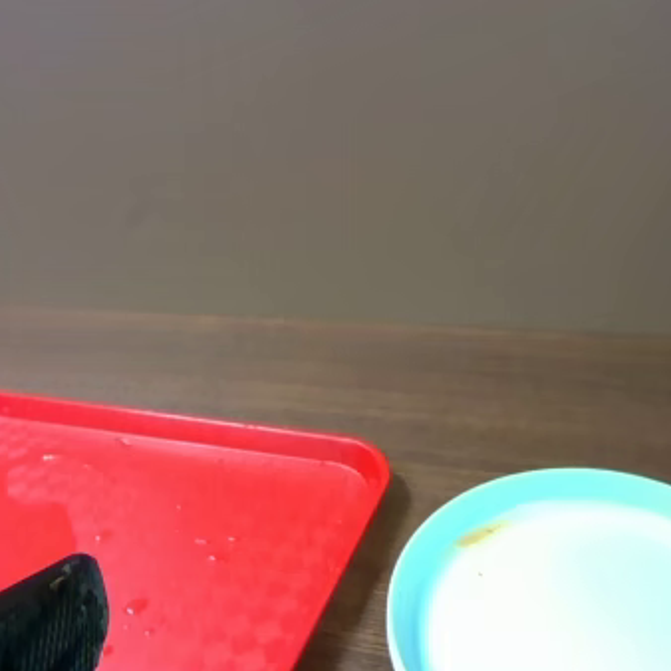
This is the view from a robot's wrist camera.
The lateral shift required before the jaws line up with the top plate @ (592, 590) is 9 centimetres right.
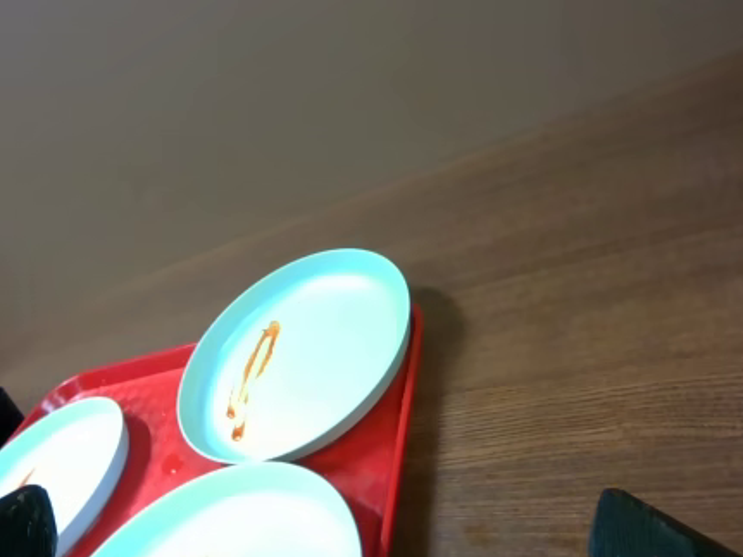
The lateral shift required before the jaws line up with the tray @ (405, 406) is 4 centimetres right.
